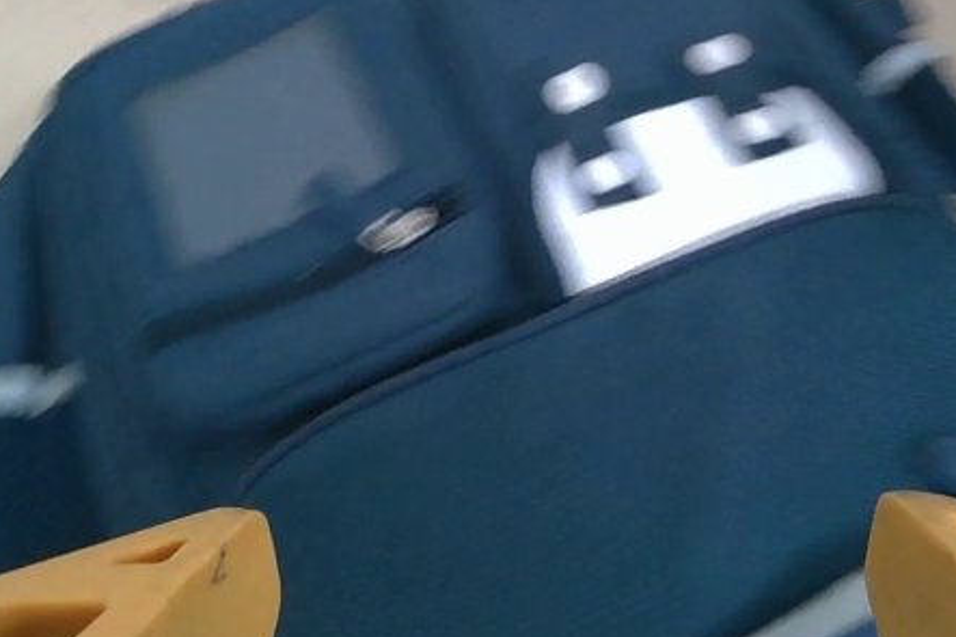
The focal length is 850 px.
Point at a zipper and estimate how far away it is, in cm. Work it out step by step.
Position in the image: (400, 229)
Edge pixels: (148, 347), (462, 203)
Size in the image = √((462 − 148)² + (347 − 203)²) = 345 px
Actual size ≈ 10.8 cm
Distance = focal length × actual size ÷ size in the image = 850 × 10.8 ÷ 345 = 26.6 cm
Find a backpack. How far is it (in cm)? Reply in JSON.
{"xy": [553, 247], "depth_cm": 26.5}
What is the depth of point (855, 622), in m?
0.199
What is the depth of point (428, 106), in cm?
29.8
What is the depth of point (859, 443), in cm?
22.0
